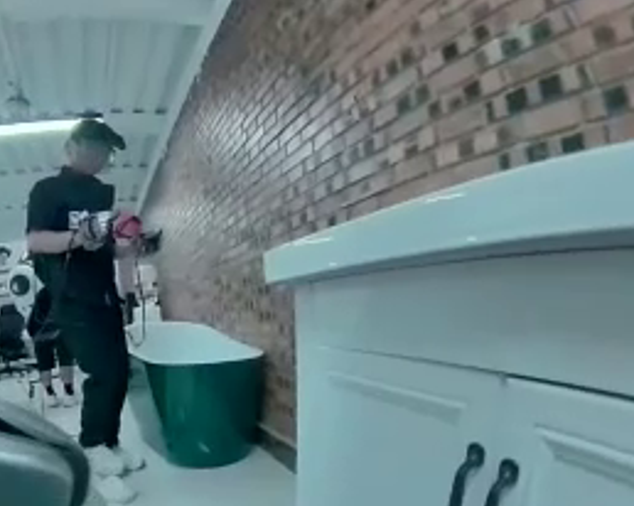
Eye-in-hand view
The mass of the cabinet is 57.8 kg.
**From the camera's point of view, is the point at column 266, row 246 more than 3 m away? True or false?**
false

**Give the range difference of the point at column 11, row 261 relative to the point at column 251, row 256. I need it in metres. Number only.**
2.40

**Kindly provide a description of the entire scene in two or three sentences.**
A white cabinet with panelled doors and dark handles occupies the right foreground, beneath a white countertop. Along a wall with a brick pattern stands a green bathtub with a white interior, and a person wearing a cap and dark clothing stands near it holding equipment. Another person's legs are partly visible in the background on the left, beneath a white ceiling.

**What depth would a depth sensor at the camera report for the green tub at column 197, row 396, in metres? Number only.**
1.46

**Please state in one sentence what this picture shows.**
The picture shows a person in dark clothing and a cap standing beside a green bathtub, with a white cabinet in the foreground and a brick-patterned wall behind.

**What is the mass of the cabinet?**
The mass of the cabinet is 57.8 kg.

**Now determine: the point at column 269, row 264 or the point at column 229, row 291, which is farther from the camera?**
point at column 229, row 291

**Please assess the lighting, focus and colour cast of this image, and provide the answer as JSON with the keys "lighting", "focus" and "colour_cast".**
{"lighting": "bright indoor lighting", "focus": "soft and slightly blurred", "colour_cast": "cool blue-green"}

